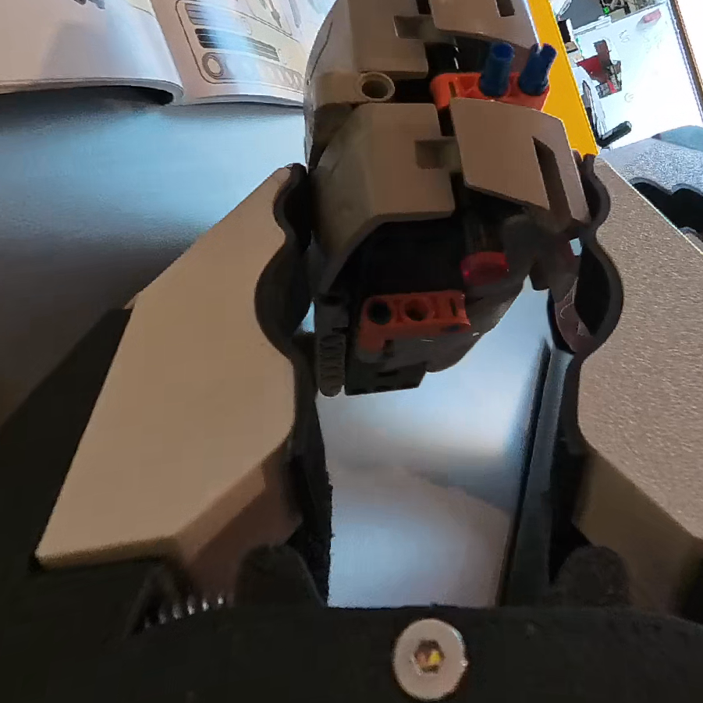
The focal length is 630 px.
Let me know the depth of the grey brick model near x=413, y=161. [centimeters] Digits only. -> 10.3
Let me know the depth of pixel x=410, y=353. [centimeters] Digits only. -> 13.5
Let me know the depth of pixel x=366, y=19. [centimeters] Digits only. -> 11.5
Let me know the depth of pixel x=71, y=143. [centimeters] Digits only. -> 13.9
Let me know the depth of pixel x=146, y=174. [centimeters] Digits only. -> 15.7
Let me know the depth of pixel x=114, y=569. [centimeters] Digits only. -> 7.1
